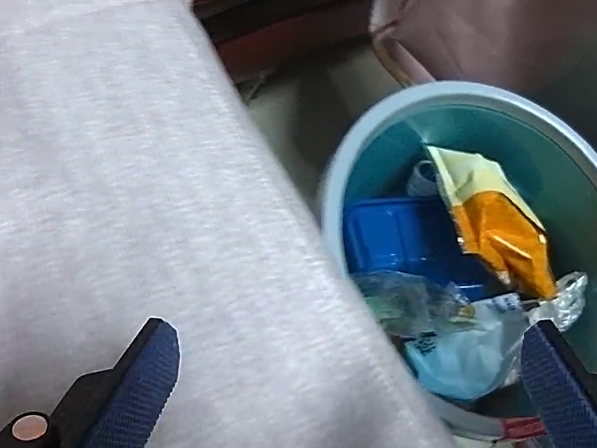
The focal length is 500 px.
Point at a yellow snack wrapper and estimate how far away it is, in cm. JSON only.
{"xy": [517, 246], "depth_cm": 34.4}
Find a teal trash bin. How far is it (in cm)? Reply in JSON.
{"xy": [554, 169], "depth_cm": 35.7}
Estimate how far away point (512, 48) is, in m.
0.38
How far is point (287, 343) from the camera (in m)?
0.17
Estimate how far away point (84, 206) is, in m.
0.17
